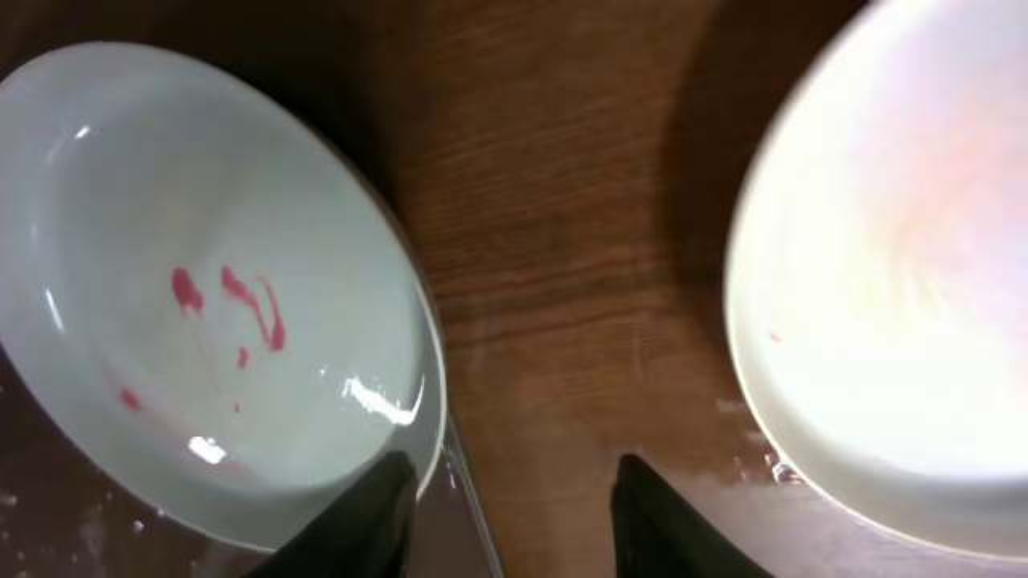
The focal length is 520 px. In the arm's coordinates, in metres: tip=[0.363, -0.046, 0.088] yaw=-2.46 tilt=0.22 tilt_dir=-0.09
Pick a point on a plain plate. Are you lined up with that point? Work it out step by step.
Plain plate: at (900, 273)
Where the gripper would land: (554, 312)
Offset right in the image ≈ 0.109 m
Offset up in the image ≈ 0.021 m
Image right, in the arm's axes = (cos(yaw), sin(yaw)) = (cos(-2.46), sin(-2.46)) = (-0.777, -0.630)
Image up, in the arm's axes = (-sin(yaw), cos(yaw)) = (0.630, -0.777)
Move = offset right × image right + offset up × image up = 0.109 × (-0.777, -0.630) + 0.021 × (0.630, -0.777) = (-0.071, -0.085) m
Goal = tip + move = (0.363, -0.046) + (-0.071, -0.085) = (0.292, -0.131) m
Length of the move = √((-0.071)² + (-0.085)²) = 0.111 m
Lined up (within 0.02 m)? 0.111 ≥ 0.02, so no
